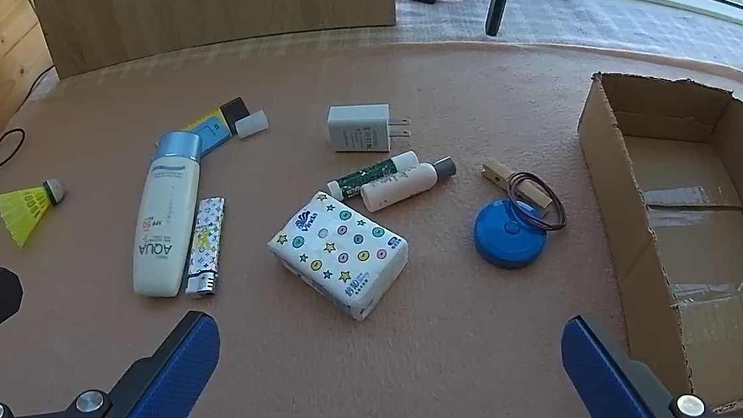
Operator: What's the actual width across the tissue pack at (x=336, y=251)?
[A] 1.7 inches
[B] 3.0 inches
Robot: B
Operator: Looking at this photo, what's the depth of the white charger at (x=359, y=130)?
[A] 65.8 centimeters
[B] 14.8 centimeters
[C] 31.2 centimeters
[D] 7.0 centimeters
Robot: C
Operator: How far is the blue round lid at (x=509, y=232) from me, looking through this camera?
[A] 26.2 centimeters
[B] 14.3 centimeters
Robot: A
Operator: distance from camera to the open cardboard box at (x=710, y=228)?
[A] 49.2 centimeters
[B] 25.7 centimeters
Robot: B
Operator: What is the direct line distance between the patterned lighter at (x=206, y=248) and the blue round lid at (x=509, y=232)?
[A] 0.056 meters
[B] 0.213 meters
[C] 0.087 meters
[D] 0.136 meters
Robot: B
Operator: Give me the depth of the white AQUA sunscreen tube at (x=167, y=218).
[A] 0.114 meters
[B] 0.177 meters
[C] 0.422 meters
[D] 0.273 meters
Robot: D
